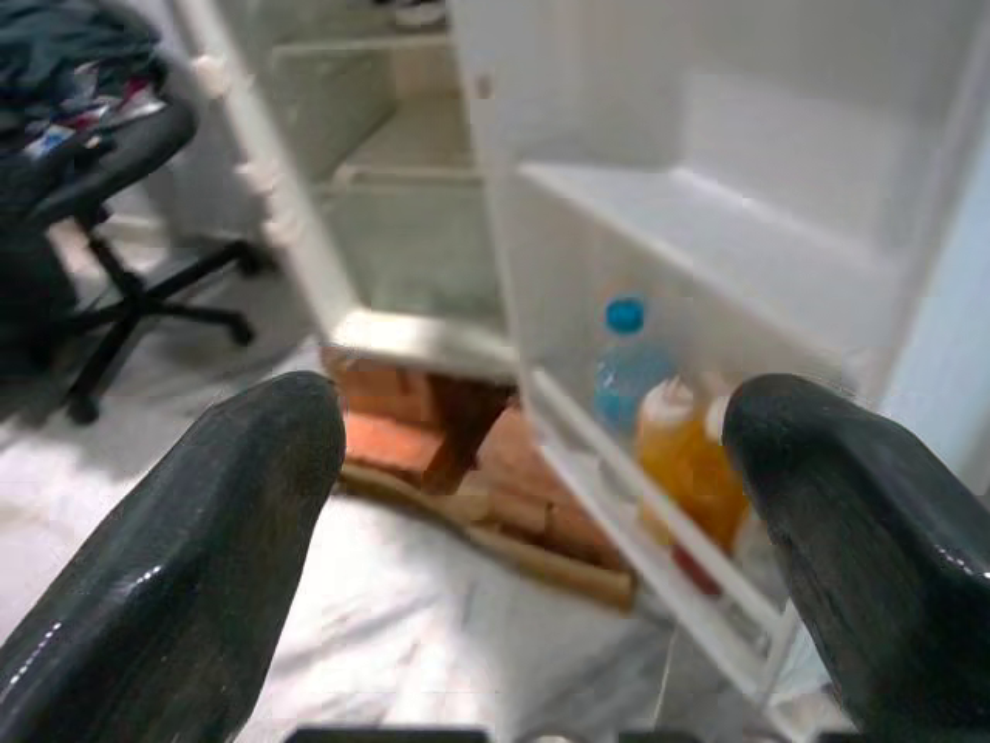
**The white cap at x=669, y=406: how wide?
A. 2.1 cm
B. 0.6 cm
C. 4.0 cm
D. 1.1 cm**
C. 4.0 cm

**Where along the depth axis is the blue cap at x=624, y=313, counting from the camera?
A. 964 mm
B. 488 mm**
B. 488 mm

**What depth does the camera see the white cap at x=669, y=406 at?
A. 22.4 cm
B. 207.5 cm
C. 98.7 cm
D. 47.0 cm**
D. 47.0 cm

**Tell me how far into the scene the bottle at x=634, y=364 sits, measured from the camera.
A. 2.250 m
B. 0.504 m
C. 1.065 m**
B. 0.504 m

